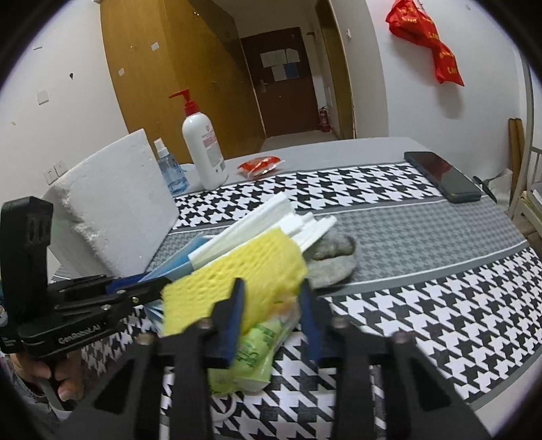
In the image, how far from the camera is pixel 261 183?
0.345 metres

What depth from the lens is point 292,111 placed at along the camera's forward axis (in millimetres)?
3270

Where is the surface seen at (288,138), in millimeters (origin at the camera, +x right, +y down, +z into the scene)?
(283, -1567, 3299)

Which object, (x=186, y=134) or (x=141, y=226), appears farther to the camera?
(x=186, y=134)

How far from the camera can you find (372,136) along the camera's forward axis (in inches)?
52.85

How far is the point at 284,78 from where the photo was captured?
288.3 centimetres

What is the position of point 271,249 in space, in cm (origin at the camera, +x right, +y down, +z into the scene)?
(0.0, 1.2, 13.5)

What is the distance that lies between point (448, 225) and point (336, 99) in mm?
2671

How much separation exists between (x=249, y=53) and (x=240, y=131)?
190.7 cm

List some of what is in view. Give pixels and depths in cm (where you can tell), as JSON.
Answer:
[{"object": "grey sock", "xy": [335, 261], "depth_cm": 16.6}, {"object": "small spray bottle", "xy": [169, 169], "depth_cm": 39.0}, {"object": "green packet", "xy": [261, 342], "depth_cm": 10.6}, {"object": "dark phone", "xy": [440, 176], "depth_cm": 23.0}, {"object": "yellow foam net", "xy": [244, 267]}]

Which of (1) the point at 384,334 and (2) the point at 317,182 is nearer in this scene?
(1) the point at 384,334

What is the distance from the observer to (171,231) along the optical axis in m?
0.297

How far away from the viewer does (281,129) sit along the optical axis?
3.510 metres

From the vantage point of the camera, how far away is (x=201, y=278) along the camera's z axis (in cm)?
11.9

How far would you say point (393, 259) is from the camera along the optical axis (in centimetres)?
16.7

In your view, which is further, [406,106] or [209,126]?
[406,106]

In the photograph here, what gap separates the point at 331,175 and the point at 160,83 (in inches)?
57.13

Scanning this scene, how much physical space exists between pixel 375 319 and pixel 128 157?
12.59 inches
